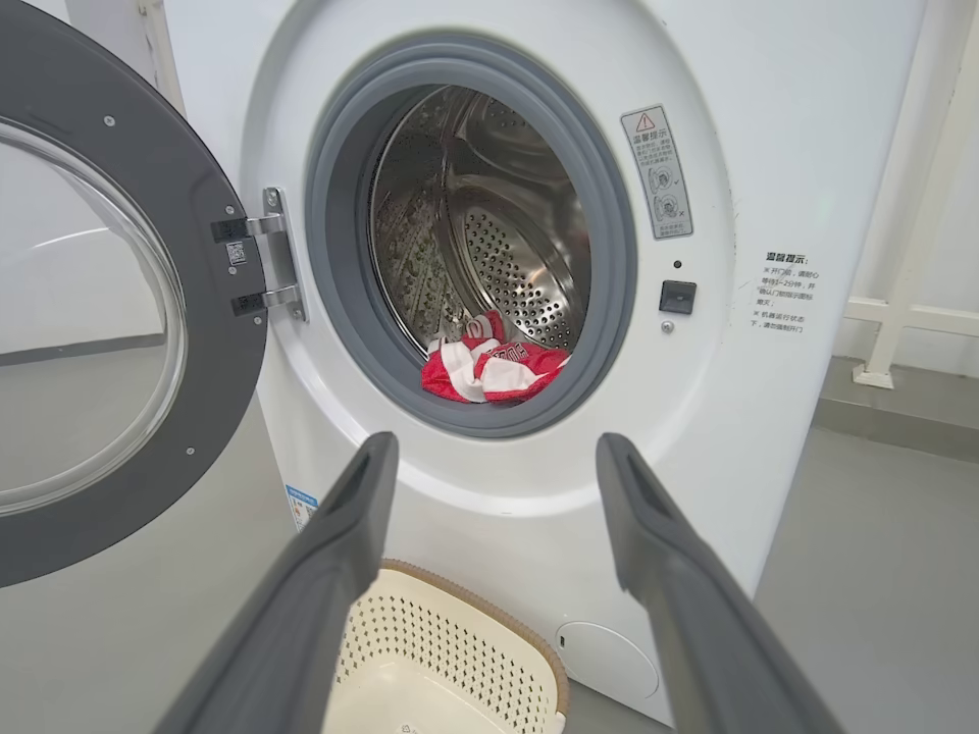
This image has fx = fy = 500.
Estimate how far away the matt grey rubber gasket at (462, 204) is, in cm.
38.8
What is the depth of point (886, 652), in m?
0.59
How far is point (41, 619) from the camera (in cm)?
67.4
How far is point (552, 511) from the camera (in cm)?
45.5
